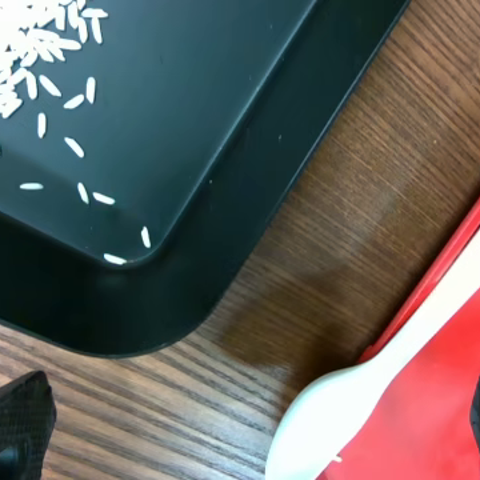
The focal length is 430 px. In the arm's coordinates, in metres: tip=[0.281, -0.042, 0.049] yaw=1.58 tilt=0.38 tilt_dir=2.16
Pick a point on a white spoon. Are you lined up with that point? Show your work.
White spoon: pixel (328, 412)
Spot straight below the gripper: (208, 294)
Error right in the picture ≈ 0.036 m
Error up in the picture ≈ -0.037 m
Picture right, in the arm's axes = (cos(yaw), sin(yaw)) = (cos(1.58), sin(1.58)) = (-0.009, 1.000)
Picture up, in the arm's axes = (-sin(yaw), cos(yaw)) = (-1.000, -0.009)
Move = error right * picture right + error up * picture up = 0.036 * (-0.009, 1.000) + (-0.037) * (-1.000, -0.009) = (0.037, 0.036) m
Goal = tip + move = (0.281, -0.042) + (0.037, 0.036) = (0.318, -0.006) m
Length of the move = sqrt(0.037^2 + 0.036^2) = 0.052 m
Lined up (within 0.02 m)? 0.052 >= 0.02, so no
